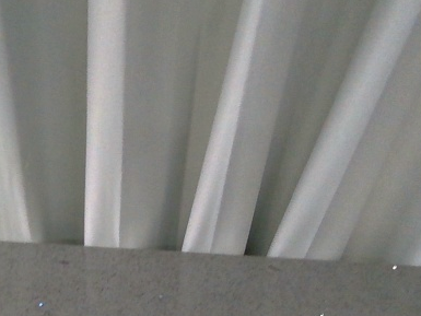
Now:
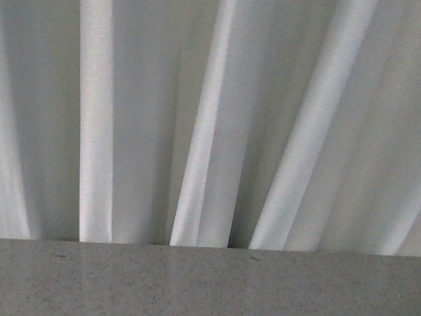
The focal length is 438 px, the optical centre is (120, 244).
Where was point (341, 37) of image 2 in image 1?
[386, 25]
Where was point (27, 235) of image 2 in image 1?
[28, 237]
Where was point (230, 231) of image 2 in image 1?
[248, 236]
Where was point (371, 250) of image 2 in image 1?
[401, 260]
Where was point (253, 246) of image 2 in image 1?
[272, 253]
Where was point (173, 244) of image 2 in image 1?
[186, 250]
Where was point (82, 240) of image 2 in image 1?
[87, 244]
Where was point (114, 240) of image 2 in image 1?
[122, 244]
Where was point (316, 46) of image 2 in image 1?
[354, 35]
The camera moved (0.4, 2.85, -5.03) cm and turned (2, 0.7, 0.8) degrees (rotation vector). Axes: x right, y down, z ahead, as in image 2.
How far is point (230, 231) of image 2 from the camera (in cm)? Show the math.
Match in image 1: (248, 236)
Lens distortion: small
With the camera's turn undone = (248, 236) rotated by (-2, -0.7, -0.8) degrees = (242, 250)
Disparity in y = 250 - 231 = 19 px
Pixels from centre = 250 - 244 = 6 px
Depth = (focal length × move down - pixels from centre × move ahead) / disparity = (438 × 2.85 - 6 × (-5.03)) / 19 = (1248.3 - (-30.18)) / 19 = 1278.48 / 19 = 67.3 cm
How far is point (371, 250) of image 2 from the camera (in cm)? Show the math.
Match in image 1: (401, 260)
Lens distortion: small
With the camera's turn undone = (401, 260) rotated by (-2, -0.7, -0.8) degrees = (394, 271)
Disparity in x = 394 - 371 = 23 px
Pixels from centre = 394 - 120 = 274 px
Depth = (focal length × move right - pixels from centre × move ahead) / disparity = (438 × 0.4 - 274 × (-5.03)) / 23 = (175.2 - (-1378.22)) / 23 = 1553.42 / 23 = 67.5 cm
